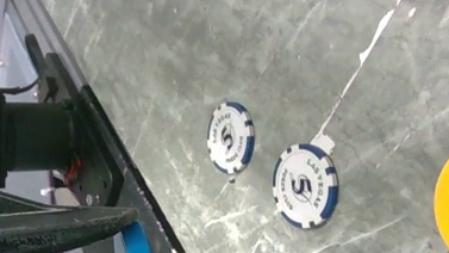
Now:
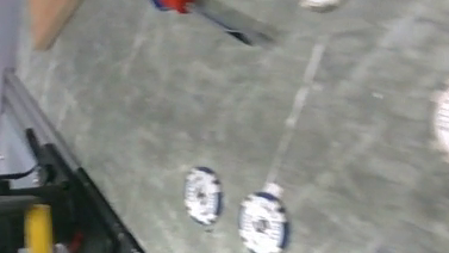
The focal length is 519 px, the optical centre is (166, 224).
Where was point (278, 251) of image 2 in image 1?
[318, 220]
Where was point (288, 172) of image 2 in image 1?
[349, 123]
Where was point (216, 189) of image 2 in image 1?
[246, 131]
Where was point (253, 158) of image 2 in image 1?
[302, 98]
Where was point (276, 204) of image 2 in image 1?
[326, 162]
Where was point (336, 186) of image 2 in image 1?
[415, 151]
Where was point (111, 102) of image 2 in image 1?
[129, 9]
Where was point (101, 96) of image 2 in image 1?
[118, 0]
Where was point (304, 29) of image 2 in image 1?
out of view
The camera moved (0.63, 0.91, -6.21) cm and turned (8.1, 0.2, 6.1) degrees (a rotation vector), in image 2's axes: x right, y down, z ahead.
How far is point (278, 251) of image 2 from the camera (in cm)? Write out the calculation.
Match in image 1: (318, 220)
Lens distortion: small
Corrected for the turn = (318, 220) rotated by (-8.1, -0.2, -6.1) degrees = (320, 277)
Shift in x = 320 - 278 = 42 px
Pixels from centre = 320 - 166 = 154 px
Depth = (focal length · move right - pixels from centre · move ahead) / shift = (519 · 0.63 - 154 · (-6.21)) / 42 = (326.97 - (-956.34)) / 42 = 1283.31 / 42 = 30.6 cm
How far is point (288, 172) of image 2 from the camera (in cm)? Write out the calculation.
Match in image 1: (349, 123)
Lens distortion: small
Corrected for the turn = (349, 123) rotated by (-8.1, -0.2, -6.1) degrees = (336, 179)
Shift in x = 336 - 288 = 48 px
Pixels from centre = 336 - 166 = 170 px
Depth = (focal length · move right - pixels from centre · move ahead) / shift = (519 · 0.63 - 170 · (-6.21)) / 48 = (326.97 - (-1055.7)) / 48 = 1382.67 / 48 = 28.8 cm
